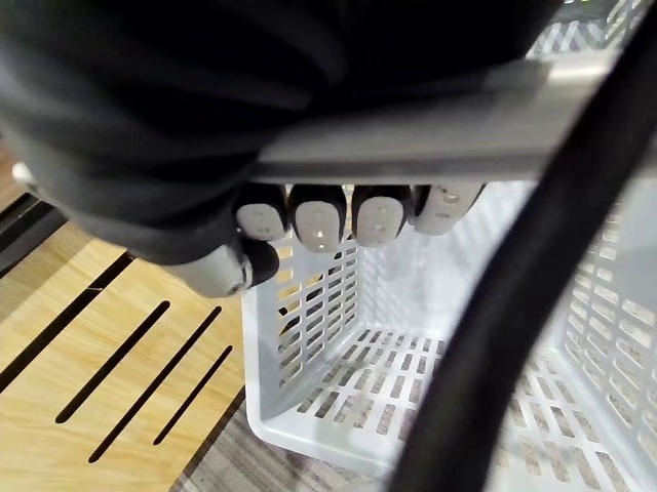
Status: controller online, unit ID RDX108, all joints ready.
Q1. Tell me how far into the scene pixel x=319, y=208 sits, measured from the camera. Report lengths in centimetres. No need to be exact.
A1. Roughly 9 centimetres.

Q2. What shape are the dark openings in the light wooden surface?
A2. They are long, narrow slots with straight sides.

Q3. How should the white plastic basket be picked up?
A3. Grip it firmly by the rim.

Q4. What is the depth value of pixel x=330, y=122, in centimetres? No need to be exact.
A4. Roughly 6 centimetres.

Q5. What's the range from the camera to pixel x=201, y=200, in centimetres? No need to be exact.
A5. Roughly 6 centimetres.

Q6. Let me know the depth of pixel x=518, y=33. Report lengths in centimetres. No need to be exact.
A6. Roughly 5 centimetres.

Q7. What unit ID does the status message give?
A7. RDX108

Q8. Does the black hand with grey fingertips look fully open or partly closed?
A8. It looks partly closed, with its fingers curled.

